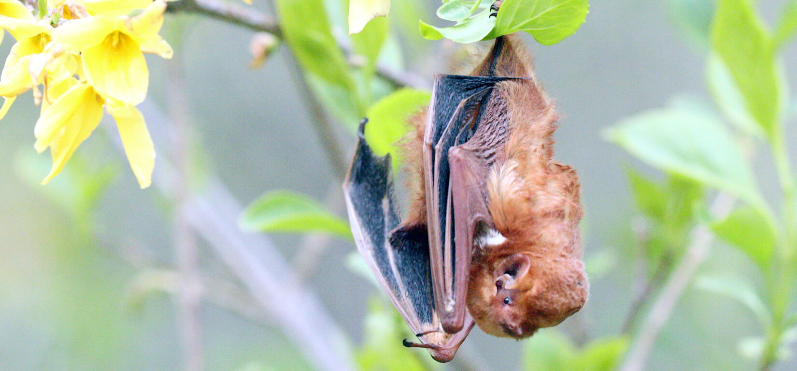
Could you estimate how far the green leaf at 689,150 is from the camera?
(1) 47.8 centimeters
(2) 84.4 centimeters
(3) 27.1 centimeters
3
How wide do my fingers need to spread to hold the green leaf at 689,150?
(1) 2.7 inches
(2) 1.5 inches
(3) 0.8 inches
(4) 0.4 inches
3
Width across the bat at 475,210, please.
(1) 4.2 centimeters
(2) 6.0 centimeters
2
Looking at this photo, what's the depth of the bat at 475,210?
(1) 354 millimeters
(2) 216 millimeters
2
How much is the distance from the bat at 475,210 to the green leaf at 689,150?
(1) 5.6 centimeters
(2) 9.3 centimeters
2
